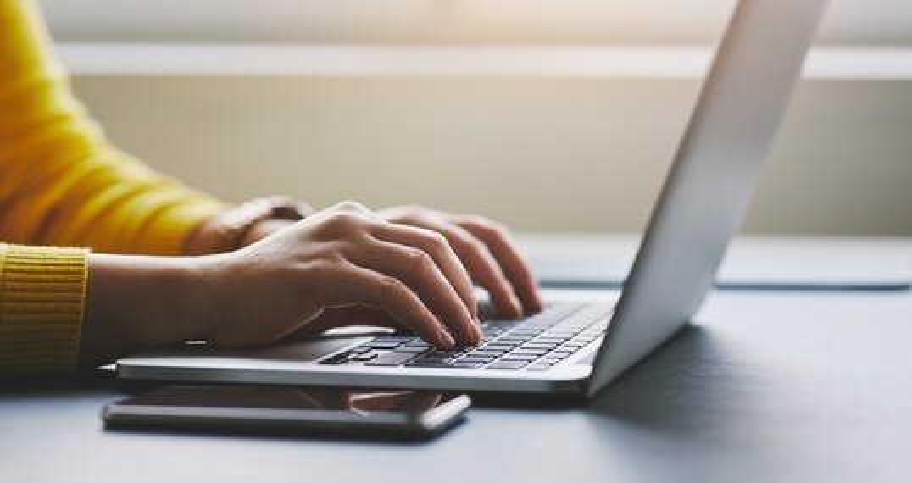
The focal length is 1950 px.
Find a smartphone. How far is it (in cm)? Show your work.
Pixel: (289, 410)
Edge pixels: (105, 407), (465, 410)
Apparent size = sqrt((465 - 105)**2 + (410 - 407)**2) = 360 px
Actual size ~ 13.3 cm
Distance = focal length * actual size / apparent size = 1950 * 13.3 / 360 = 72.0 cm
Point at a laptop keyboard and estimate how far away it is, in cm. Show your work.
Pixel: (497, 341)
Edge pixels: (321, 361), (606, 327)
Apparent size = sqrt((606 - 321)**2 + (361 - 327)**2) = 287 px
Actual size ~ 12.5 cm
Distance = focal length * actual size / apparent size = 1950 * 12.5 / 287 = 84.9 cm
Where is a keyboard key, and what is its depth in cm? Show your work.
Pixel: (392, 360)
Edge pixels: (367, 363), (416, 355)
Apparent size = sqrt((416 - 367)**2 + (363 - 355)**2) = 50 px
Actual size ~ 2.1 cm
Distance = focal length * actual size / apparent size = 1950 * 2.1 / 50 = 81.9 cm
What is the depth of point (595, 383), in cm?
76.5
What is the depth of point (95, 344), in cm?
84.4
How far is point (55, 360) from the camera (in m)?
0.837
